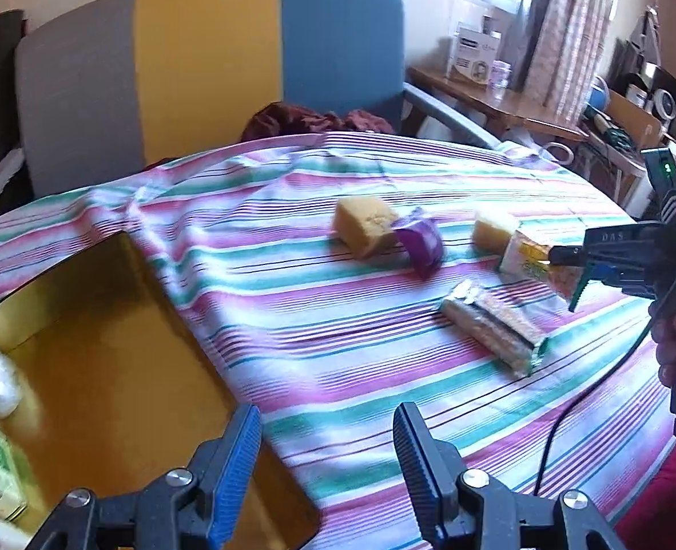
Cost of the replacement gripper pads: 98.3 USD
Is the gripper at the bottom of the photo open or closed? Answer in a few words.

It is open.

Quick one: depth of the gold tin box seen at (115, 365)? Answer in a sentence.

Along the camera's viewing axis, the gold tin box seen at (115, 365) is 23.0 centimetres out.

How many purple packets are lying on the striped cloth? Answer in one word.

One

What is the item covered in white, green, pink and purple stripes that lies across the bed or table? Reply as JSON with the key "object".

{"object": "cloth"}

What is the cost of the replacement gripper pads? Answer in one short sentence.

The replacement gripper pads cost 98.3 USD.

